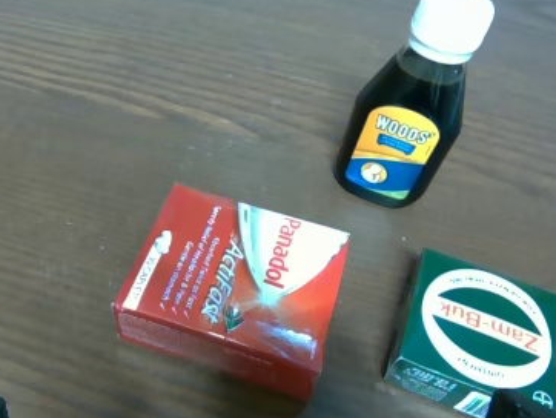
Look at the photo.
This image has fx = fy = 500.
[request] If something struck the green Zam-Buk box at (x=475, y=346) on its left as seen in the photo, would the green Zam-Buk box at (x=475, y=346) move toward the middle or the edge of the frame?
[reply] the edge
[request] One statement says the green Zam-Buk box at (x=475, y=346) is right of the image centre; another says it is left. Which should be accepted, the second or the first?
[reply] the first
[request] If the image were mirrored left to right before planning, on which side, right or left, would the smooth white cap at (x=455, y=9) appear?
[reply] left
